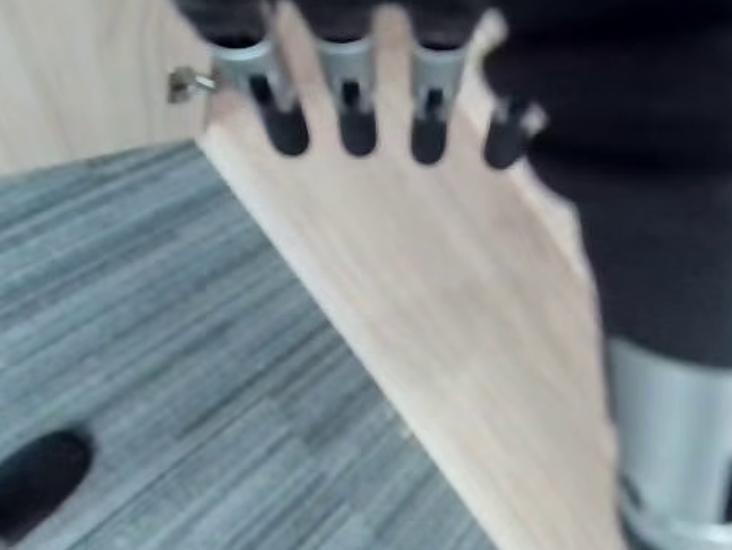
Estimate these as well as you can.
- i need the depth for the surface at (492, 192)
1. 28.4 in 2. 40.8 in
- 1
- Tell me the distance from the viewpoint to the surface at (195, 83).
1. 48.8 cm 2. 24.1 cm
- 1
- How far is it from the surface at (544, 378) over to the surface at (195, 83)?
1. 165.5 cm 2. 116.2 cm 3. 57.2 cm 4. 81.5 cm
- 3
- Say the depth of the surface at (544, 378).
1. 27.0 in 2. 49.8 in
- 1
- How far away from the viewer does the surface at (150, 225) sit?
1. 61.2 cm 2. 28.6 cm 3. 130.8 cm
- 1
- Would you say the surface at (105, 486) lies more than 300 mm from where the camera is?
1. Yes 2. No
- 1
